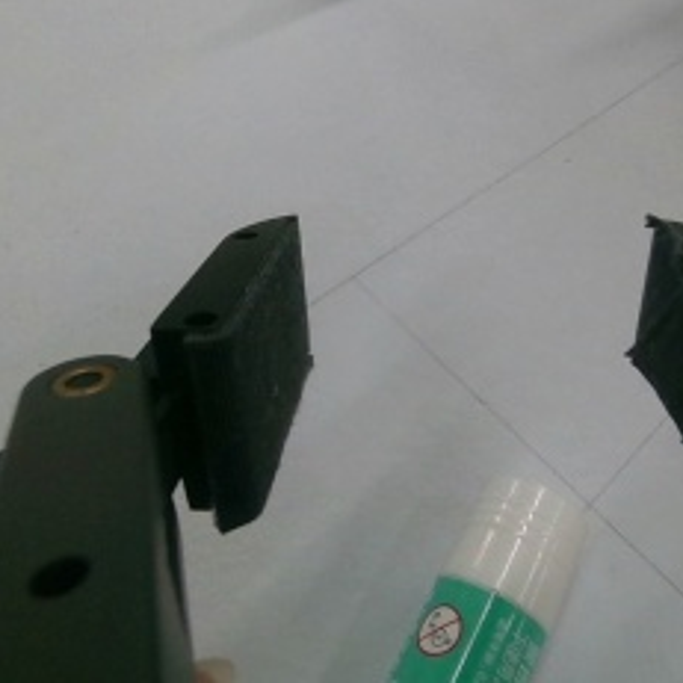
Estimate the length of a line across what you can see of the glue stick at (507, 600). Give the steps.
Actual size ≈ 2.4 cm
Edges: (441, 572), (553, 620)
Apparent size = sqrt((553 - 441)^2 + (620 - 572)^2) = 122 px
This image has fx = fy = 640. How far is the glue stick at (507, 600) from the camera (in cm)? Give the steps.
Depth = focal length * actual size / apparent size = 640 * 2.4 / 122 = 12.6 cm
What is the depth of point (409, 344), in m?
0.182
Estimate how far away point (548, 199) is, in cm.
22.0
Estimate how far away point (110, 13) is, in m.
0.245
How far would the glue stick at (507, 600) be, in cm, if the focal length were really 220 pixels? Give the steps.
Depth = focal length * actual size / apparent size = 220 * 2.4 / 122 = 4.3 cm
